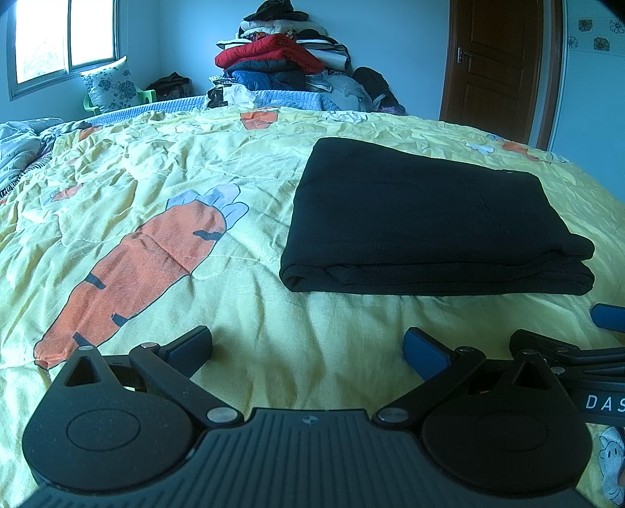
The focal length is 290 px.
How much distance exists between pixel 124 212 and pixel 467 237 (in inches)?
12.17

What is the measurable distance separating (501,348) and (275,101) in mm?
1010

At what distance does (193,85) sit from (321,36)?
1276 mm

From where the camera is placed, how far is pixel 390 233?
181mm

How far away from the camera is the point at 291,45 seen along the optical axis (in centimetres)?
143.5

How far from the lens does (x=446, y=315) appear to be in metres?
0.16

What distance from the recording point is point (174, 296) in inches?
6.77

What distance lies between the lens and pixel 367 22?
1.66 m

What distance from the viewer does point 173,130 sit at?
1.669ft

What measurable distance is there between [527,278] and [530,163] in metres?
0.41

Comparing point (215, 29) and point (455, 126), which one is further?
point (215, 29)

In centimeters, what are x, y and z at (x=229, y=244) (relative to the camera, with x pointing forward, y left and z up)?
(21.1, 5.9, 1.4)

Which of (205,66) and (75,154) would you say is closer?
(75,154)

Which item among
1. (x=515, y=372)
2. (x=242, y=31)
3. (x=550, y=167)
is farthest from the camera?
(x=242, y=31)

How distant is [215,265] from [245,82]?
5.522 feet

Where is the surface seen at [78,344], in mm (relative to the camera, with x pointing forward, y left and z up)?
(133, 142, -50)

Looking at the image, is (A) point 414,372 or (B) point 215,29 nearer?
(A) point 414,372

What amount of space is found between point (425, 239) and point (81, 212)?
1.111 feet

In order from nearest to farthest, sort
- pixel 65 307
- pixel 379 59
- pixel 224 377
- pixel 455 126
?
1. pixel 224 377
2. pixel 65 307
3. pixel 455 126
4. pixel 379 59

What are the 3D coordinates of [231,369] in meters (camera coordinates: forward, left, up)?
(0.134, 0.038, -0.052)

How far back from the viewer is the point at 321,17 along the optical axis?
1.70 m

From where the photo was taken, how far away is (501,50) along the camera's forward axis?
1472mm

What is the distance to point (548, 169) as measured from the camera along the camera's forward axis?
405 millimetres
